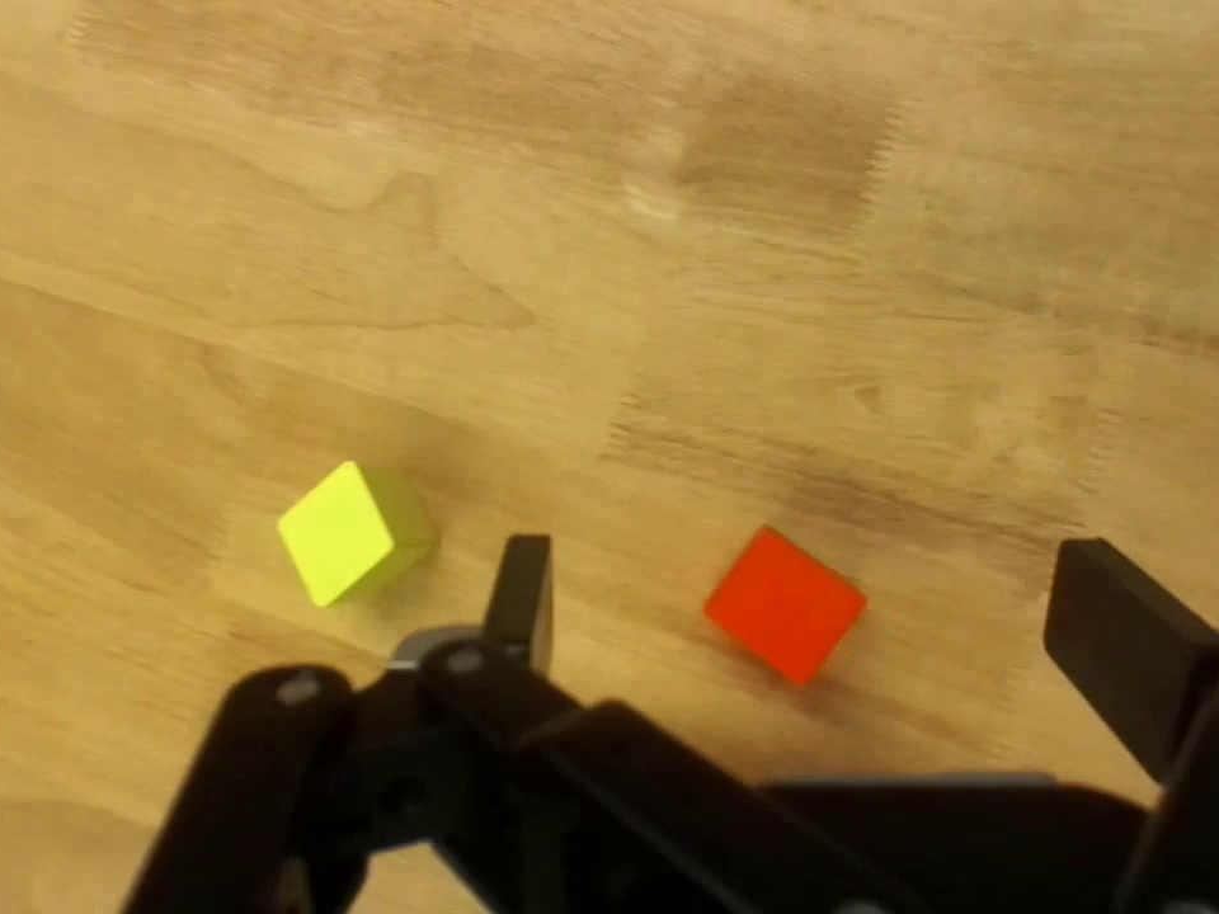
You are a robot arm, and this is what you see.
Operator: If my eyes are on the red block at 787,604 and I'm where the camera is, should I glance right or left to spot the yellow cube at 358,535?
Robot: left
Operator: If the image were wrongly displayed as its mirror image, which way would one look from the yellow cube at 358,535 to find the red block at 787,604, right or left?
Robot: left
